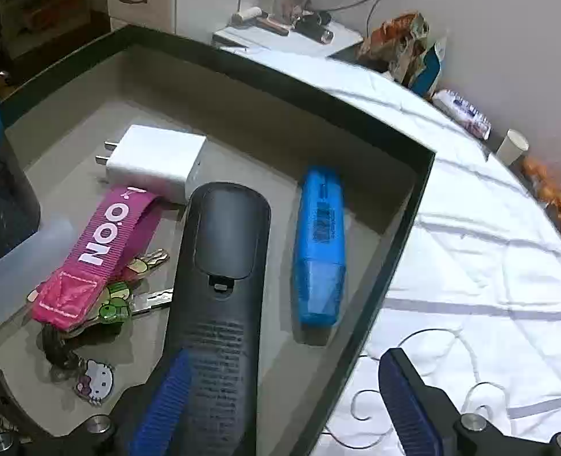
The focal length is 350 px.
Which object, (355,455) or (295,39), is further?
(295,39)

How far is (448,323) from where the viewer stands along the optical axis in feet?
0.622

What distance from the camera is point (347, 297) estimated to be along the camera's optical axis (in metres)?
0.185

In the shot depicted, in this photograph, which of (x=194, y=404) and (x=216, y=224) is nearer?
(x=194, y=404)

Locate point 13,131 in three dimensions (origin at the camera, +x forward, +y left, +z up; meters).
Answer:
(0.170, 0.167, 0.066)

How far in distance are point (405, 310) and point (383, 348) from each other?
1.12 inches

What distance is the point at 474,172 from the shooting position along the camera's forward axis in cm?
27.5

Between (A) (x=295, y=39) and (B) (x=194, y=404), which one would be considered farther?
(A) (x=295, y=39)

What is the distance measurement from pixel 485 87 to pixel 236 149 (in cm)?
98.7

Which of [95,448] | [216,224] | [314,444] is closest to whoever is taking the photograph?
[95,448]

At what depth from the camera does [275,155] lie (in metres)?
0.227

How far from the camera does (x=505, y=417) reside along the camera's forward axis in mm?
158

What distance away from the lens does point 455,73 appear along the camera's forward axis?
915 mm

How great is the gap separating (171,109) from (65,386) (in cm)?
19.3

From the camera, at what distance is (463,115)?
0.889 meters

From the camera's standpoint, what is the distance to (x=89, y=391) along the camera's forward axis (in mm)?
132

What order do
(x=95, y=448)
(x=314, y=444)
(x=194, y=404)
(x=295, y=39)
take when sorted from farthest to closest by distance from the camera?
1. (x=295, y=39)
2. (x=194, y=404)
3. (x=314, y=444)
4. (x=95, y=448)

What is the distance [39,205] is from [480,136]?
1.045 metres

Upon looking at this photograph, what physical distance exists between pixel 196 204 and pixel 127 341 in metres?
0.079

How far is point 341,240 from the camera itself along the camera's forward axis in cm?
18.7

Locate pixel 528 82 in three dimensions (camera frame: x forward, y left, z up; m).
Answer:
(0.770, -0.705, 0.442)

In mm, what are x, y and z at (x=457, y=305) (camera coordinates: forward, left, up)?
(198, -111, -46)

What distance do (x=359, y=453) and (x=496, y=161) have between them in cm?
29.5
